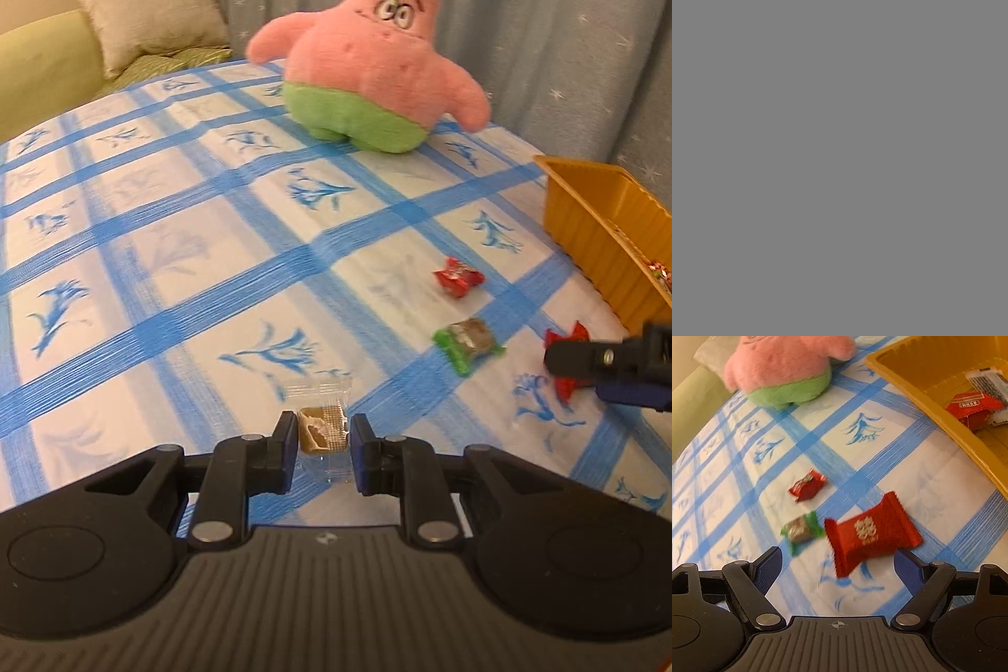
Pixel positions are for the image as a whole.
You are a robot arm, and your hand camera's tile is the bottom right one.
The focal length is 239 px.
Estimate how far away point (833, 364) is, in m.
0.38
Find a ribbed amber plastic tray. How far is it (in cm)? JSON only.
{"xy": [1007, 493], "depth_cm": 9.6}
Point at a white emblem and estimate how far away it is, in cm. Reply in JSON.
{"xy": [870, 533], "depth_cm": 16.8}
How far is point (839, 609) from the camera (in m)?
0.17
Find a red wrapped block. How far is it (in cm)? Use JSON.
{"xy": [974, 406], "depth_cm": 16.0}
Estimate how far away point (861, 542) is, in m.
0.17
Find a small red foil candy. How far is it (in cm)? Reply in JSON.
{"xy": [808, 486], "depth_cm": 24.3}
